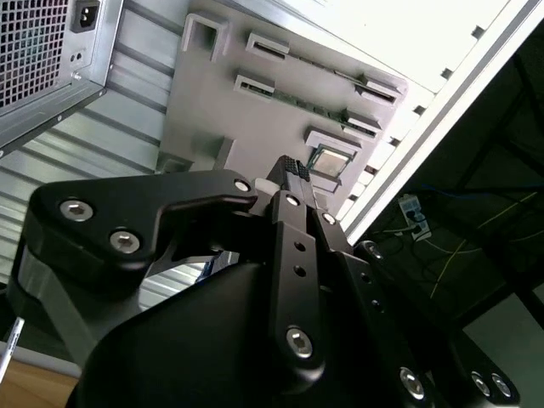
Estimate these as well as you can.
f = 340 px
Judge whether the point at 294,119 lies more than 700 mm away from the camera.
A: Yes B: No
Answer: B
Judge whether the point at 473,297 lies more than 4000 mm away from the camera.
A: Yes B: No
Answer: B
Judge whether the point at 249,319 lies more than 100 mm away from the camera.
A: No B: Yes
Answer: A
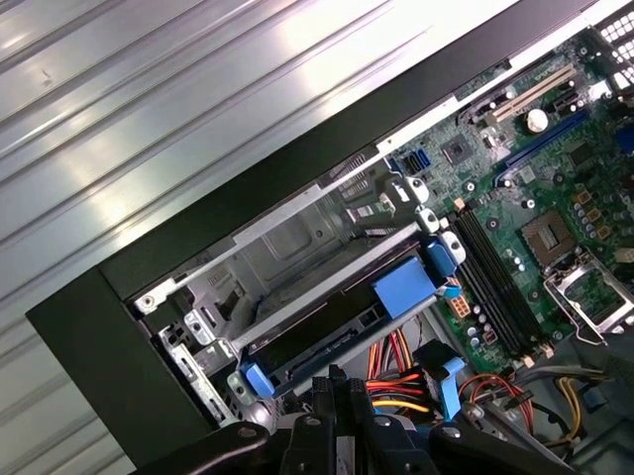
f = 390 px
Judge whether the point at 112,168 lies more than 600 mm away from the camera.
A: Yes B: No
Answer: B
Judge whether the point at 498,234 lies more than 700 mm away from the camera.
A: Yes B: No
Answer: B
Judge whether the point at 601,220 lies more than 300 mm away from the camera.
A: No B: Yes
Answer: B
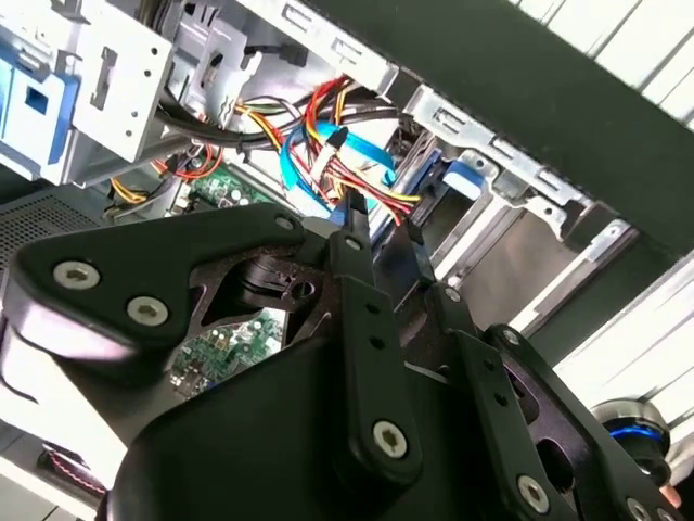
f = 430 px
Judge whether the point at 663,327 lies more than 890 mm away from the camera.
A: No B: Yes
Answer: A
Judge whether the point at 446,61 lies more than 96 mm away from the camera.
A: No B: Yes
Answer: B
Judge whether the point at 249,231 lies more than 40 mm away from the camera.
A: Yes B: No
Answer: A
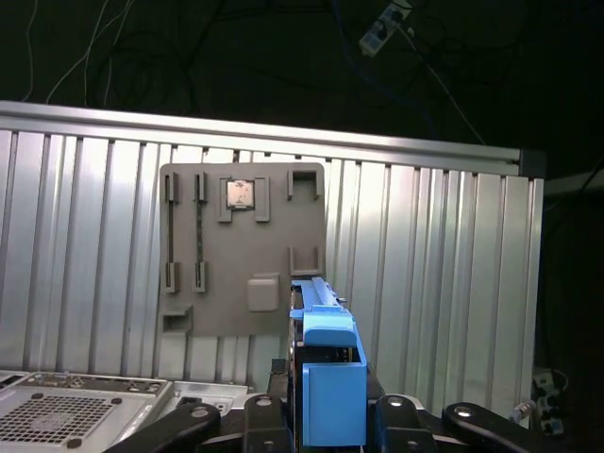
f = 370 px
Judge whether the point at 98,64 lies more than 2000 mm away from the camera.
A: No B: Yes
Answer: A
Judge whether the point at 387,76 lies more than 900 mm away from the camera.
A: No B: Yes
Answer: B
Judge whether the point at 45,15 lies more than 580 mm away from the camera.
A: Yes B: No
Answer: A
